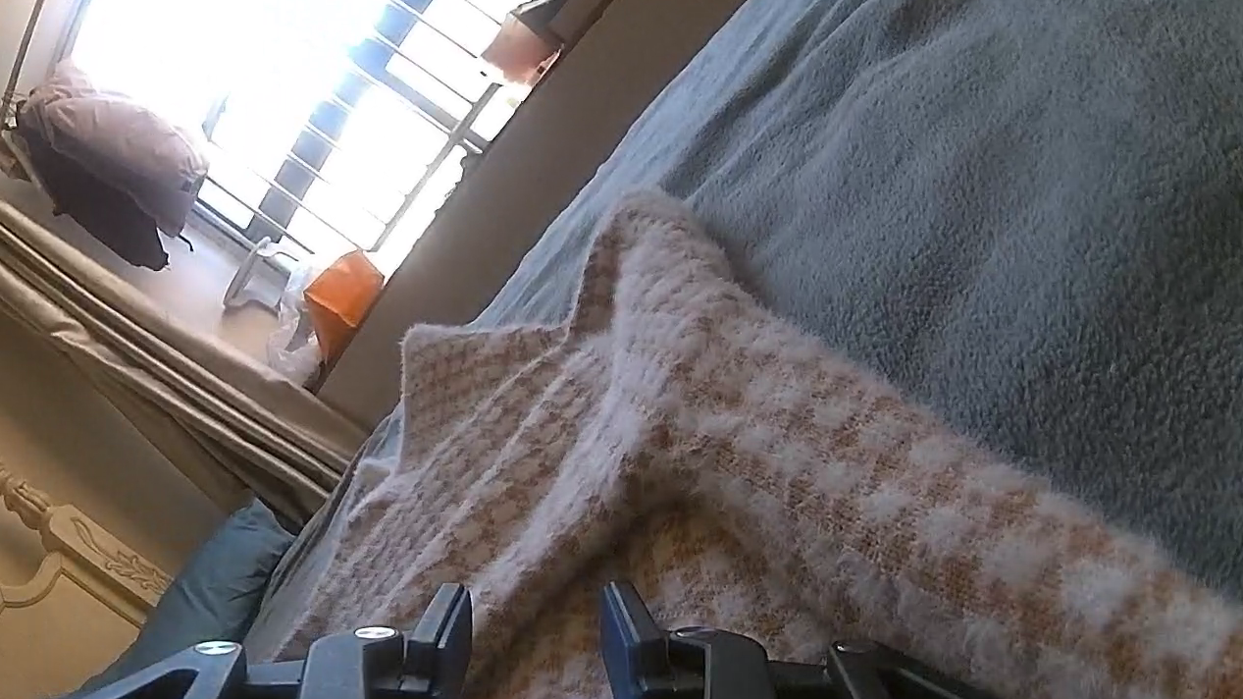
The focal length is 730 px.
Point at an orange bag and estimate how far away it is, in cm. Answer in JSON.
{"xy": [340, 295], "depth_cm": 174.9}
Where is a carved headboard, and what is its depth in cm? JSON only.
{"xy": [57, 606], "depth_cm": 133.2}
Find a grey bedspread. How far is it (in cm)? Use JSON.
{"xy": [1011, 136], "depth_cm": 12.6}
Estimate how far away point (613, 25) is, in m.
1.226
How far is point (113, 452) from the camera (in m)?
1.705
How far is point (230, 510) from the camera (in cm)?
168.3
